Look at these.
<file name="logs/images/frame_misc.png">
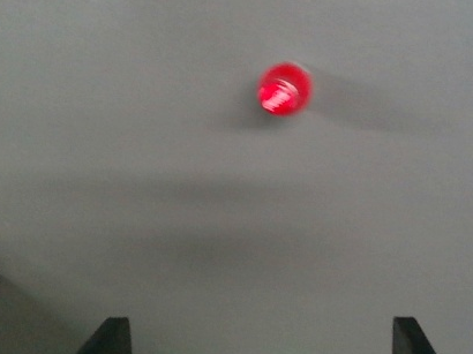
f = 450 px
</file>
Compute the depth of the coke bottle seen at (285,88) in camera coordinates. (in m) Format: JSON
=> {"estimate_m": 0.363}
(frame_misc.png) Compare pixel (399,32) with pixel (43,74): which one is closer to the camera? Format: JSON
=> {"estimate": "pixel (399,32)"}
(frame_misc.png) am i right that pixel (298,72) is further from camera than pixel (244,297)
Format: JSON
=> {"estimate": false}
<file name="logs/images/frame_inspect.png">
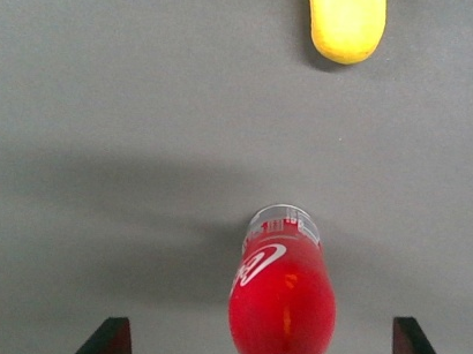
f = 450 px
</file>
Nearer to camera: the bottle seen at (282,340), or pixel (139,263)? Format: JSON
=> {"estimate": "bottle seen at (282,340)"}
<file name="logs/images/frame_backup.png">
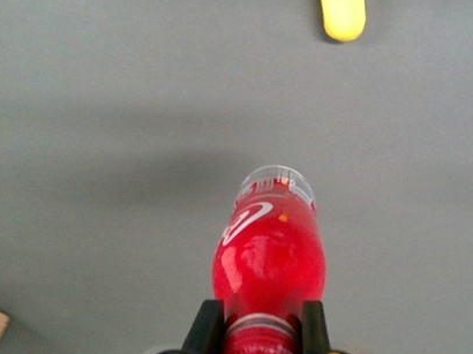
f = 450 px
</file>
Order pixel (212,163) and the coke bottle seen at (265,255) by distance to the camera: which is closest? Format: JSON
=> {"estimate": "coke bottle seen at (265,255)"}
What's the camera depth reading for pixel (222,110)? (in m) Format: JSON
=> {"estimate_m": 0.533}
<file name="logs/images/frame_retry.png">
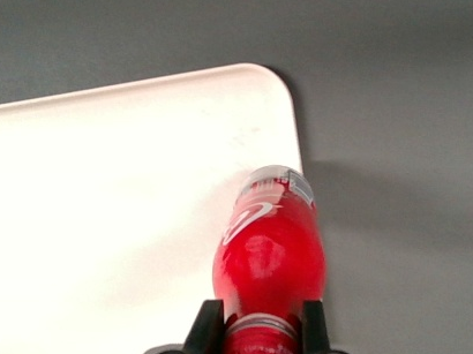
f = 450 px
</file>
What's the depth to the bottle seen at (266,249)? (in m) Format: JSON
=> {"estimate_m": 0.171}
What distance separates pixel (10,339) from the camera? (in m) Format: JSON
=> {"estimate_m": 0.438}
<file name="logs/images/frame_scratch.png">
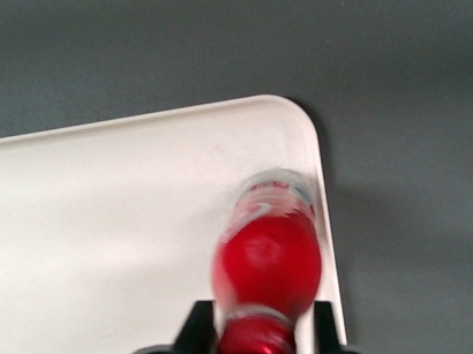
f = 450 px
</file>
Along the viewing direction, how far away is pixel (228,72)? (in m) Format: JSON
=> {"estimate_m": 0.310}
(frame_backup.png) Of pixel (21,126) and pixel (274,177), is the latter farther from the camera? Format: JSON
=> {"estimate": false}
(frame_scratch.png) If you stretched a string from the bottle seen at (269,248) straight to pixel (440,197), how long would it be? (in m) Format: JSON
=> {"estimate_m": 0.177}
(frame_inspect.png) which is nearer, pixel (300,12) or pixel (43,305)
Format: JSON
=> {"estimate": "pixel (300,12)"}
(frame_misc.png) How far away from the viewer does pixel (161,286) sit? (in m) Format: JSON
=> {"estimate_m": 0.647}
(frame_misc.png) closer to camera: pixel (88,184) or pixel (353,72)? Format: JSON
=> {"estimate": "pixel (353,72)"}
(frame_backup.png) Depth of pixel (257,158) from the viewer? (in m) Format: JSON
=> {"estimate_m": 0.548}
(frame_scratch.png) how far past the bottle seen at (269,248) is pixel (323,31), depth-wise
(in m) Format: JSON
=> {"estimate_m": 0.125}
